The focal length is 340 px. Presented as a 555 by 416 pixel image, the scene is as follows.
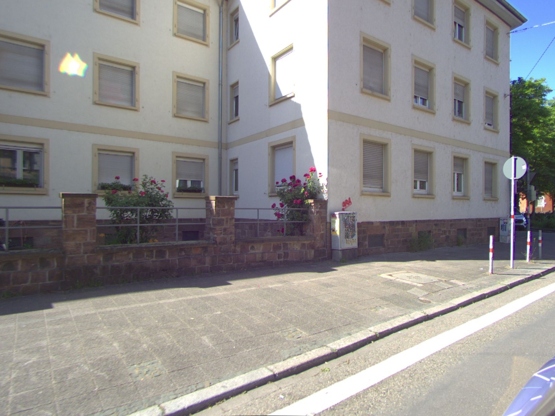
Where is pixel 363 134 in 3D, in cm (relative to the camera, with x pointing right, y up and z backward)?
(259, 214, -1041)

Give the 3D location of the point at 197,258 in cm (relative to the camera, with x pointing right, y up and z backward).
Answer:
(-168, -103, -723)

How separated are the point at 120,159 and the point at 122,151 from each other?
0.29m

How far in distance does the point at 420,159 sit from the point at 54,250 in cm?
1144

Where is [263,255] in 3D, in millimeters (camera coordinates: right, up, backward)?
(-327, -1087, -8205)

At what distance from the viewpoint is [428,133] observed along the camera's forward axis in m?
12.5

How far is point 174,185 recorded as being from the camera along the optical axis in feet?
42.9

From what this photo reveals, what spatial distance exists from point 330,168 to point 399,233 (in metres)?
3.58

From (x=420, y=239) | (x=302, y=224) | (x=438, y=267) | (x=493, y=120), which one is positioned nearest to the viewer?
(x=438, y=267)

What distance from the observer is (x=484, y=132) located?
49.2 ft

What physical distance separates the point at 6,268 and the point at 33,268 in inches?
14.3

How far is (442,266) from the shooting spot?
29.5 feet

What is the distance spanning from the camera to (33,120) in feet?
34.2

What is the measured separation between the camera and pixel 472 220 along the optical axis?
14326 mm

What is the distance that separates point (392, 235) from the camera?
441 inches

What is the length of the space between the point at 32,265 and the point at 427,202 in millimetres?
11674

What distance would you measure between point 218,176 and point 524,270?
34.5ft

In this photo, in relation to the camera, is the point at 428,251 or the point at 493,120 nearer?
the point at 428,251

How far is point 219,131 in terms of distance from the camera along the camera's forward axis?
46.5ft

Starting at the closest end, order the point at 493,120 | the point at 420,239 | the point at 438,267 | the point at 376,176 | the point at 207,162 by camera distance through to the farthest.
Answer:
the point at 438,267 < the point at 376,176 < the point at 420,239 < the point at 207,162 < the point at 493,120

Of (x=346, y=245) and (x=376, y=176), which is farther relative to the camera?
(x=376, y=176)

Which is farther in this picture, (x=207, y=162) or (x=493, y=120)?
(x=493, y=120)

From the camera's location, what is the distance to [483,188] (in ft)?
49.1
